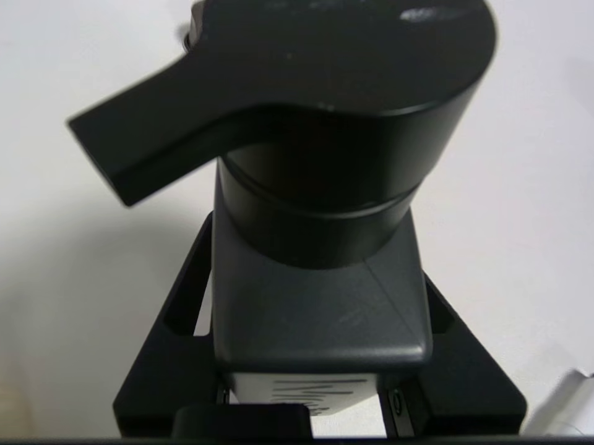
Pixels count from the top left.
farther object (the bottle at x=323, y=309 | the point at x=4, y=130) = the point at x=4, y=130
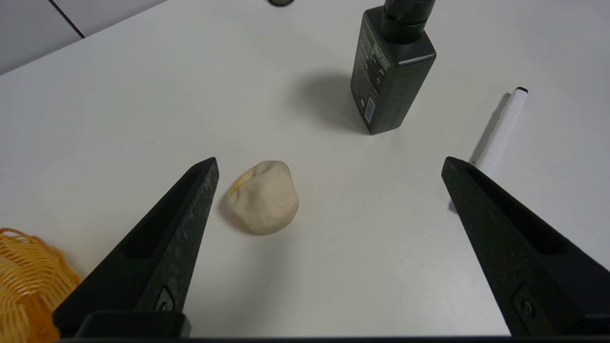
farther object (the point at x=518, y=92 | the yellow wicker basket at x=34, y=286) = the point at x=518, y=92
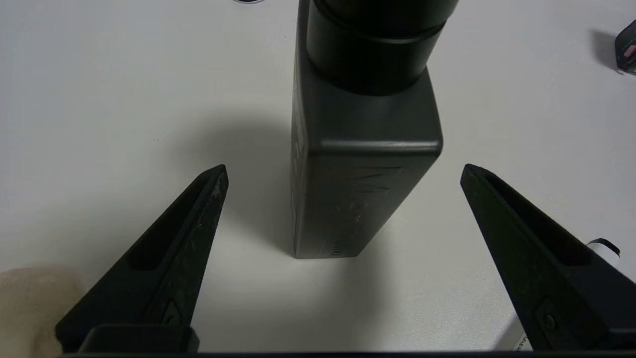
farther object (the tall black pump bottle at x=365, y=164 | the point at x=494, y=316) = the point at x=494, y=316
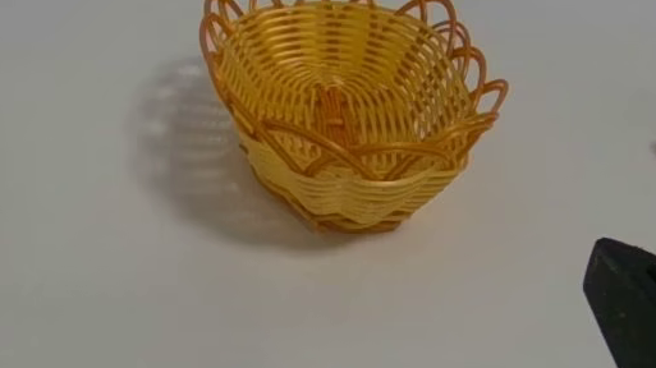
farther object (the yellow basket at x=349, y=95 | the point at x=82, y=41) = the point at x=82, y=41
